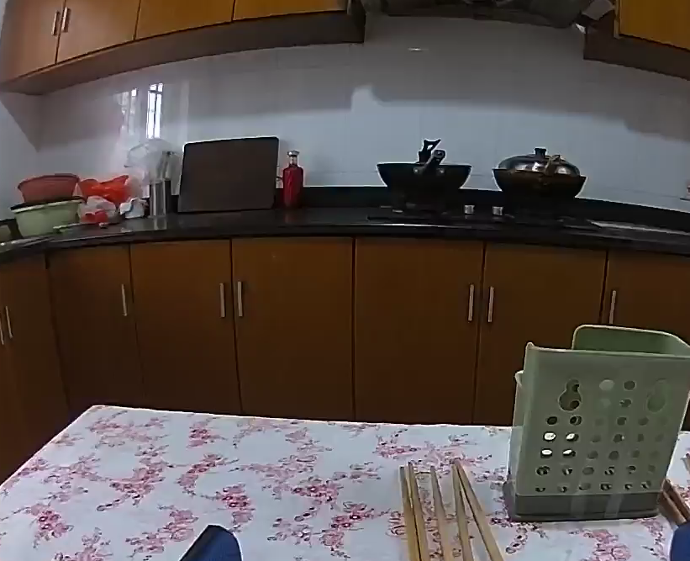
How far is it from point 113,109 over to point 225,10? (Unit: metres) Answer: ~0.851 metres
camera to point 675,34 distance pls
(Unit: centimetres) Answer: ~143.9 centimetres
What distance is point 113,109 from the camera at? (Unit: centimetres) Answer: ~219.9 centimetres
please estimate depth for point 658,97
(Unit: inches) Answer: ~71.4 inches
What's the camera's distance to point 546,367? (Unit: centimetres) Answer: ~32.2 centimetres
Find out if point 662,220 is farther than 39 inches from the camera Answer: yes
